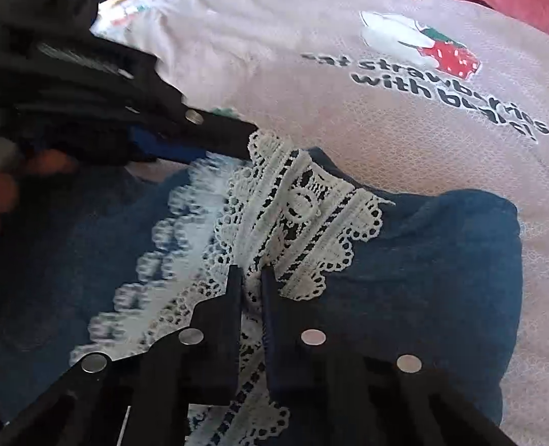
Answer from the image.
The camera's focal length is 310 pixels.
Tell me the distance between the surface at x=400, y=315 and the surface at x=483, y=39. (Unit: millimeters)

408 millimeters

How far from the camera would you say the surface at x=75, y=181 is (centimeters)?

18.8 centimeters

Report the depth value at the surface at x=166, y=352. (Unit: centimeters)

7.4 centimeters

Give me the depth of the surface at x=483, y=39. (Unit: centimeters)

29.6 centimeters

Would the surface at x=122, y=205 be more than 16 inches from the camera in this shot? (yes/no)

no

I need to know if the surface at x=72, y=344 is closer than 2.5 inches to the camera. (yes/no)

no

